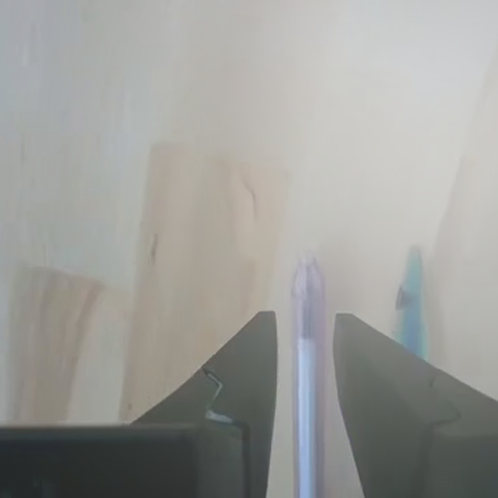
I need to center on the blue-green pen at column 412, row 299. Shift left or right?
right
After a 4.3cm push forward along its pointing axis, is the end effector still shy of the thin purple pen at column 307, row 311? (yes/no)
No.
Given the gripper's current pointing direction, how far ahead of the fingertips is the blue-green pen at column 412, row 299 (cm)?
2.9
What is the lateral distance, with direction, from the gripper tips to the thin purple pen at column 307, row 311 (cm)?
right: 0.4
